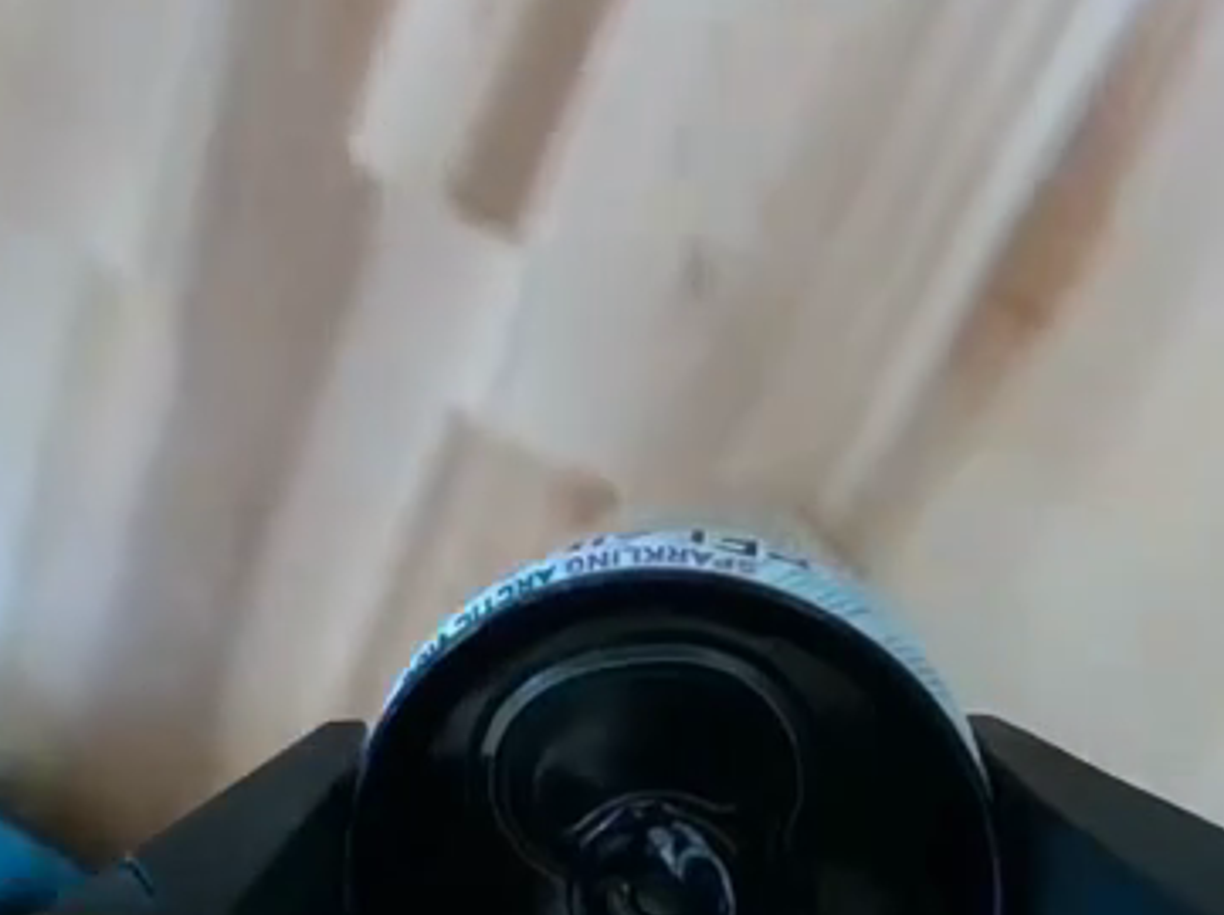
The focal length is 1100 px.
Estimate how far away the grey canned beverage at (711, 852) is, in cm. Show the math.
Real size ~ 5.3 cm
Endpoints: (350, 852), (995, 852)
Size in the image = 995 - 350 = 645 px
Distance = focal length * real size / size in the image = 1100 * 5.3 / 645 = 9.0 cm
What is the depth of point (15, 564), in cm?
30.0
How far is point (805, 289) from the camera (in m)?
0.221
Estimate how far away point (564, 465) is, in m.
0.246
